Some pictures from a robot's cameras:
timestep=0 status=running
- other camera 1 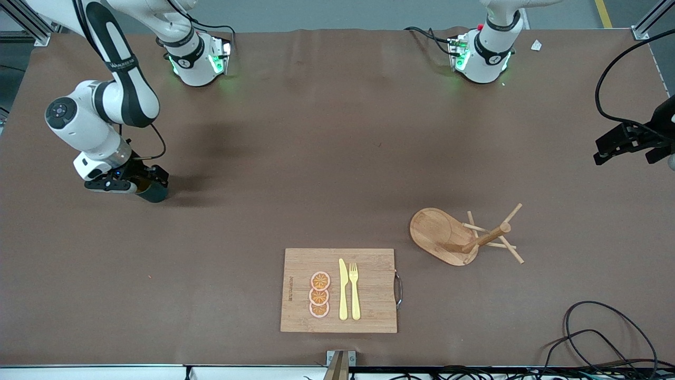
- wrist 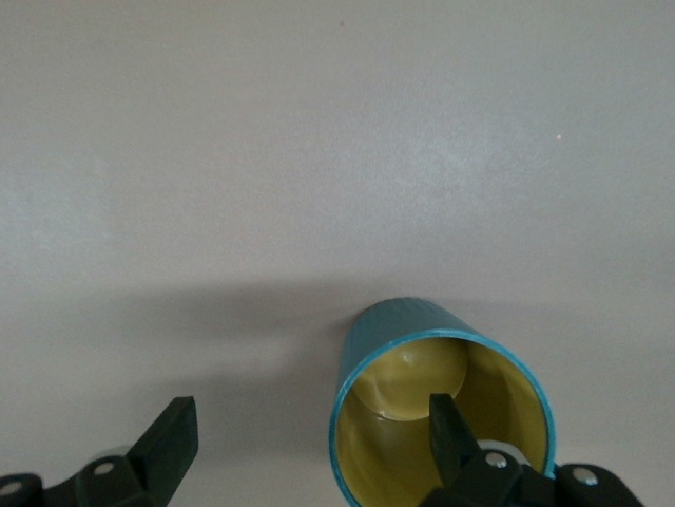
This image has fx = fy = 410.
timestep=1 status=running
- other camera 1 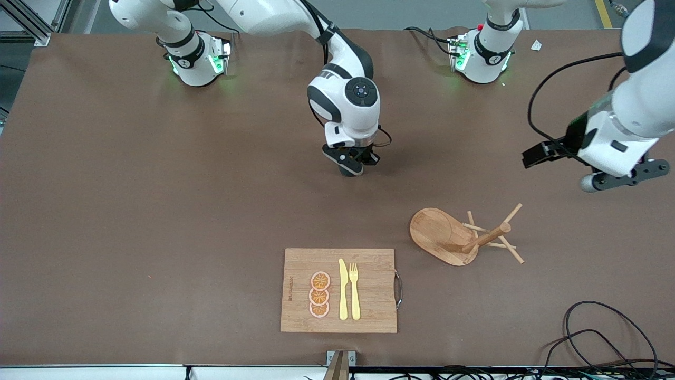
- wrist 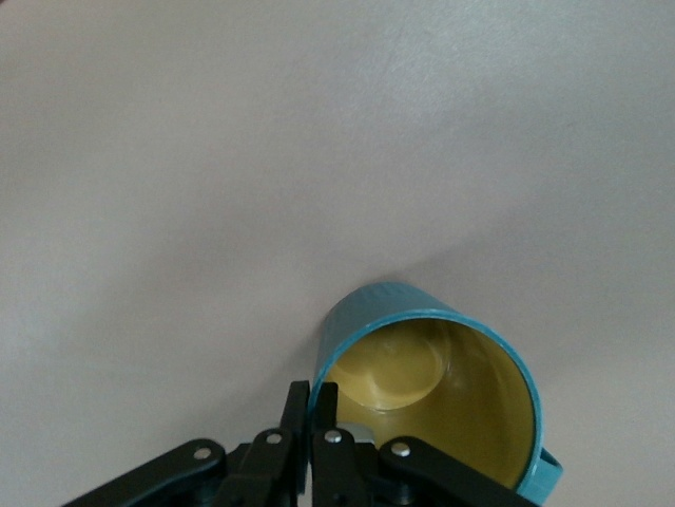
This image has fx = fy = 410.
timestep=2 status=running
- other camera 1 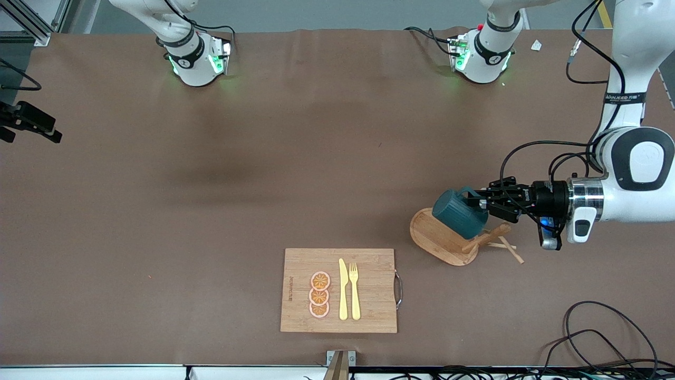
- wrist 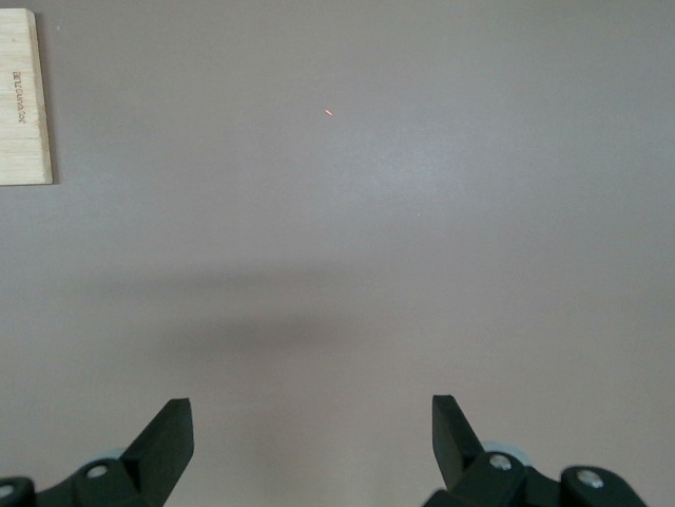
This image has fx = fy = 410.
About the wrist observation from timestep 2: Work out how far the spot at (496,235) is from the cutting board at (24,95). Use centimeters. 70.6
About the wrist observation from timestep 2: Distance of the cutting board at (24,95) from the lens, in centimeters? 57.5
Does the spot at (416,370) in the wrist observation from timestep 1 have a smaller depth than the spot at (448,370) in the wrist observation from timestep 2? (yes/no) yes
